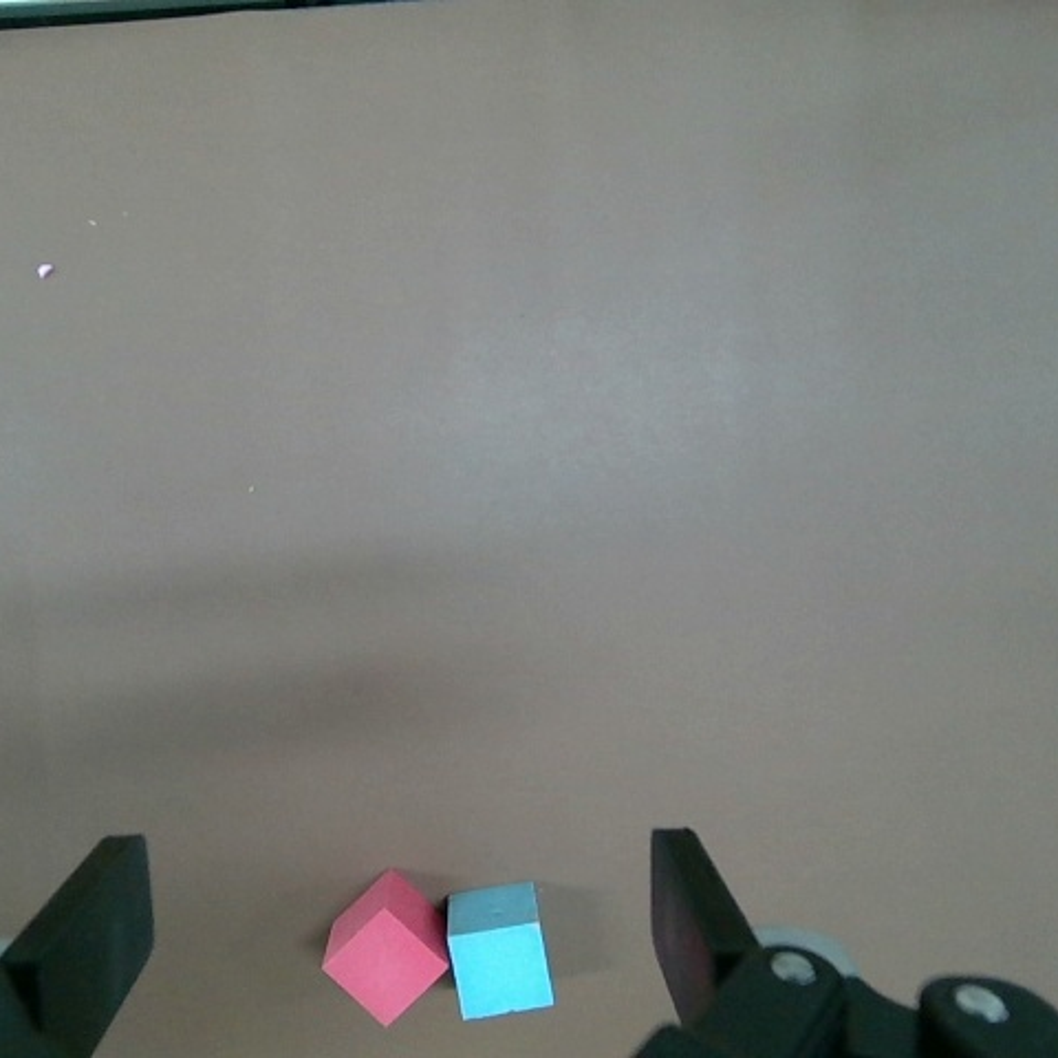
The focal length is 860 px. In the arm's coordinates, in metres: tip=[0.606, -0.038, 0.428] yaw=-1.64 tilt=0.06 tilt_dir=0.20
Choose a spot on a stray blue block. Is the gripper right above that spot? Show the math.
Stray blue block: pixel (494, 926)
Going straight down, the gripper lands at: (448, 582)
Offset right in the picture ≈ 0.029 m
Offset up in the picture ≈ -0.225 m
Picture right, in the arm's axes = (cos(yaw), sin(yaw)) = (cos(-1.64), sin(-1.64)) = (-0.069, -0.998)
Picture up, in the arm's axes = (-sin(yaw), cos(yaw)) = (0.998, -0.069)
Move = offset right × picture right + offset up × picture up = 0.029 × (-0.069, -0.998) + (-0.225) × (0.998, -0.069) = (-0.227, -0.013) m
New position = tip + move = (0.606, -0.038) + (-0.227, -0.013) = (0.379, -0.051) m
Distance to move = √((-0.227)² + (-0.013)²) = 0.227 m
Lined up (within 0.02 m)? 0.227 ≥ 0.02, so no
